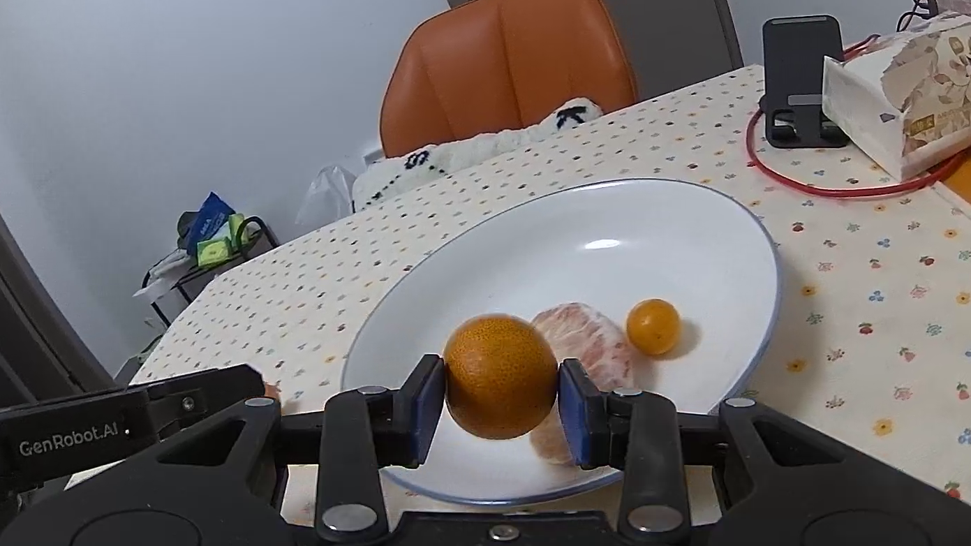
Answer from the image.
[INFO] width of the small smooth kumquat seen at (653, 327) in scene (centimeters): 2.5
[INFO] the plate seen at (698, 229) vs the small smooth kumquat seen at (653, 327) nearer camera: small smooth kumquat
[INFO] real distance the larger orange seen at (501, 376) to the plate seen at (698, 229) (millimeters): 163
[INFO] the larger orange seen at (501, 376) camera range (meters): 0.129
